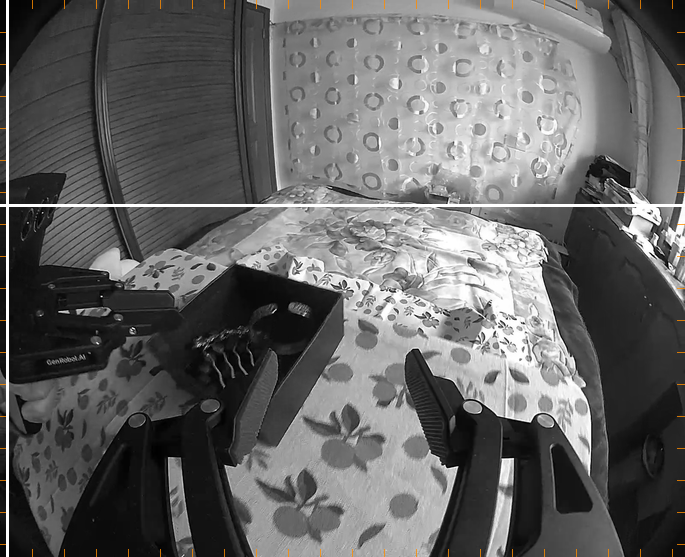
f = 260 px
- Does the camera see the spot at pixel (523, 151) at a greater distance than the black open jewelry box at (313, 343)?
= Yep
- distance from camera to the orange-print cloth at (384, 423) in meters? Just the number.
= 0.18
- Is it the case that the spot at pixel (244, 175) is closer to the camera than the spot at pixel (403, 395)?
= Nope
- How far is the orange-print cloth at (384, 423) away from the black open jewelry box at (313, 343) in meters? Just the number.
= 0.08
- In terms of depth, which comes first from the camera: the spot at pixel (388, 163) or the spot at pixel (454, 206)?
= spot at pixel (454, 206)
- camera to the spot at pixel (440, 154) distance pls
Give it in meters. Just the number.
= 1.62
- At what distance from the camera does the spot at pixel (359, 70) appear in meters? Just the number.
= 1.42
